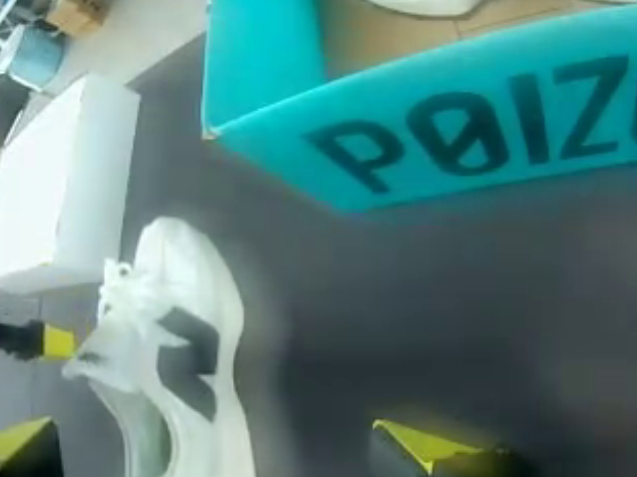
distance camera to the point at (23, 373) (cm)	64.7
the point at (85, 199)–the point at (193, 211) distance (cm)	16.1
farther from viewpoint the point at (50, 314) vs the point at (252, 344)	point at (50, 314)
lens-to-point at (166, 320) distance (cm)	36.1
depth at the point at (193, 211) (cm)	47.1
